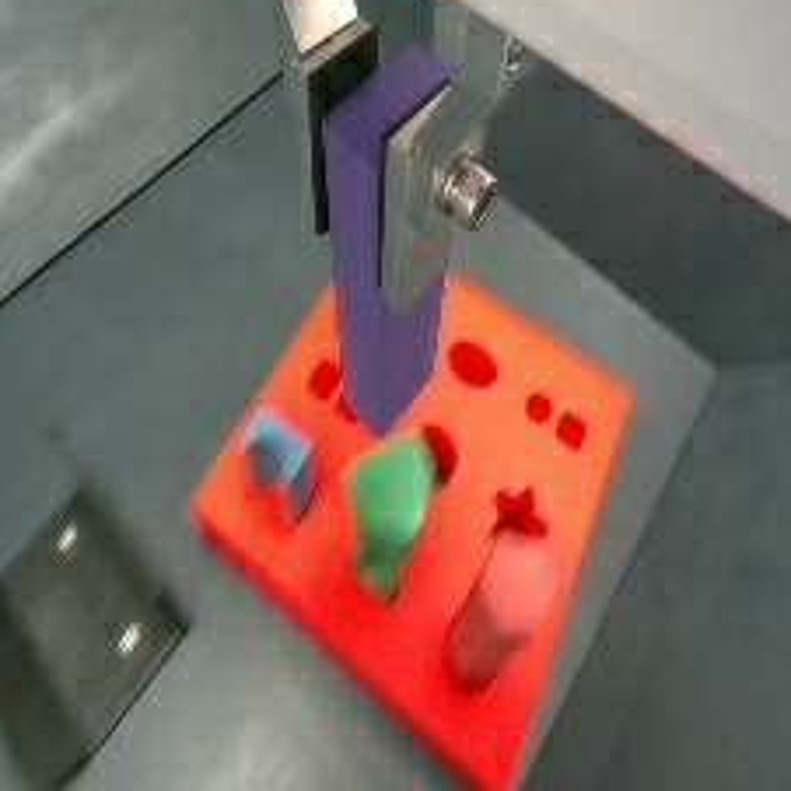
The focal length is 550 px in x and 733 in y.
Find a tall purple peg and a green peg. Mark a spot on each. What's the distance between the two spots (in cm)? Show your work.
Tall purple peg: at (376, 281), depth ~ 16.4 cm
Green peg: at (386, 509), depth ~ 25.7 cm
Difference across the image ~ 7.3 cm
Depth difference = 25.7 - 16.4 = 9.3 cm
Distance = sqrt(difference across the image**2 + depth difference**2) = sqrt(7.3**2 + 9.3**2) = 11.8 cm
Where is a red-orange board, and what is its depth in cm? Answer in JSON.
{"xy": [554, 474], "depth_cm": 37.6}
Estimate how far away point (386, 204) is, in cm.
13.7
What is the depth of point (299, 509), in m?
0.350
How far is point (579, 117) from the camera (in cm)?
47.0
